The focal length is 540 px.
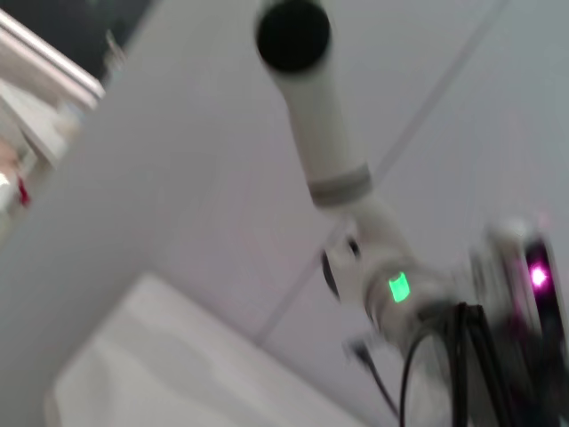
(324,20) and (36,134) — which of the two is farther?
(36,134)

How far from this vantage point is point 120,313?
0.567 meters

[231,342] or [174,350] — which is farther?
[231,342]

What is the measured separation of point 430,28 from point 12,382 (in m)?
0.735

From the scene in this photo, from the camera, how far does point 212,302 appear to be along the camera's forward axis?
742 millimetres

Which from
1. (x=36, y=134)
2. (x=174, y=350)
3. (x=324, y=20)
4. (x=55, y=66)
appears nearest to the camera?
(x=324, y=20)

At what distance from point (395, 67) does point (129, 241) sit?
41.9 cm

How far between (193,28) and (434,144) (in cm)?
34.6

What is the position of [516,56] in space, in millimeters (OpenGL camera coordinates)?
(293, 206, -707)

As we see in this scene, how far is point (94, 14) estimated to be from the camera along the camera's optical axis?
113.23 inches

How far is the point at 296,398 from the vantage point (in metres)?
0.688

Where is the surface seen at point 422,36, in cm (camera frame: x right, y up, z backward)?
(17.0, 23.0, -69.7)

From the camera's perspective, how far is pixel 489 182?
0.735m

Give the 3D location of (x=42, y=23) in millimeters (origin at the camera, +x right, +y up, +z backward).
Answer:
(-1321, 1020, -2894)

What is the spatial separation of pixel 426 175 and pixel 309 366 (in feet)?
1.020

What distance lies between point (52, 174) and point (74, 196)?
0.039m

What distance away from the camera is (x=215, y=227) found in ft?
2.377

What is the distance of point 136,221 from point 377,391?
0.416 metres

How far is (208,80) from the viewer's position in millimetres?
692

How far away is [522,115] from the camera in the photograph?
2.364 ft

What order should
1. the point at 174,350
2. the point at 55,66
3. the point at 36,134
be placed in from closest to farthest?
the point at 174,350, the point at 36,134, the point at 55,66

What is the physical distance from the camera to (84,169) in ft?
2.311

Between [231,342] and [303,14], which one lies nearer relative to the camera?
[303,14]
